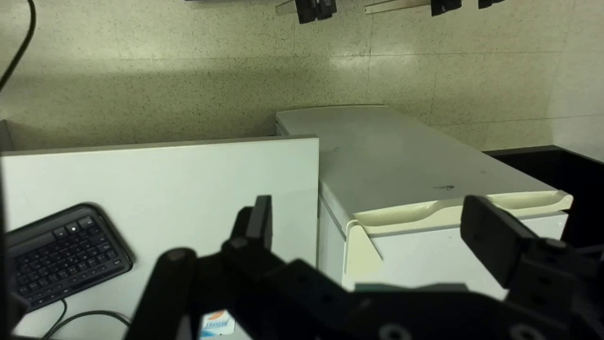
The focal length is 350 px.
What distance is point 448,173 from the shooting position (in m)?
0.810

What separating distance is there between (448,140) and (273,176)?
581mm

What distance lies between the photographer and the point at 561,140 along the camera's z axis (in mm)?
1768

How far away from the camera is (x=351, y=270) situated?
65.9 centimetres

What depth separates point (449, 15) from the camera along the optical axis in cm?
141.9

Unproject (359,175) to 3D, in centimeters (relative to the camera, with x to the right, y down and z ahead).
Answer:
(13.1, 1.0, 80.2)

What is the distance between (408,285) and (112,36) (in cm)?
124.4

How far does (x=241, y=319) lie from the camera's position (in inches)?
4.48

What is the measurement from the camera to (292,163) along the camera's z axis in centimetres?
73.7

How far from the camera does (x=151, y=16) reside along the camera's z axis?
47.99 inches

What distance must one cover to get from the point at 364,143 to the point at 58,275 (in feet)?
2.639

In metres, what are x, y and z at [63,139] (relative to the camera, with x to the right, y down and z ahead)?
(-0.906, -0.121, 1.311)

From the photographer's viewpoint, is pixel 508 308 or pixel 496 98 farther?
pixel 496 98

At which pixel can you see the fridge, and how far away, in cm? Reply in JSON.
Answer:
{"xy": [400, 151], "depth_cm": 95.0}

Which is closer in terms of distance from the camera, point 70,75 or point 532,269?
point 532,269

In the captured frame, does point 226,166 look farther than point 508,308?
Yes

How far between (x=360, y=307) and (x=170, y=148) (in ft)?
2.162

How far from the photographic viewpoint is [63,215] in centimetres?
67.3
